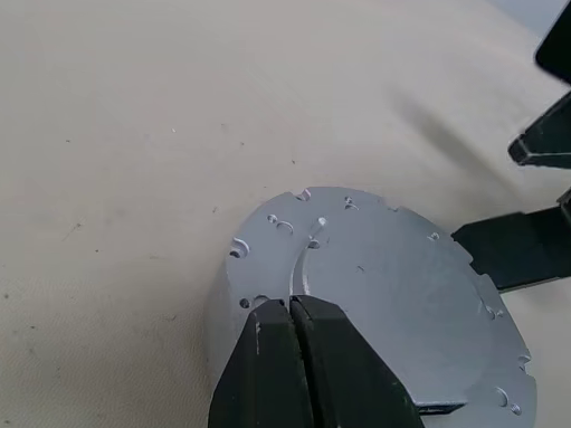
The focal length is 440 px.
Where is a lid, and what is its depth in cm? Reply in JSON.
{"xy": [407, 315], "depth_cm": 12.5}
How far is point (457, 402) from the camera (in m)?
0.11
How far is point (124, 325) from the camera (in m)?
0.13
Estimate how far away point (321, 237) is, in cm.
13.3
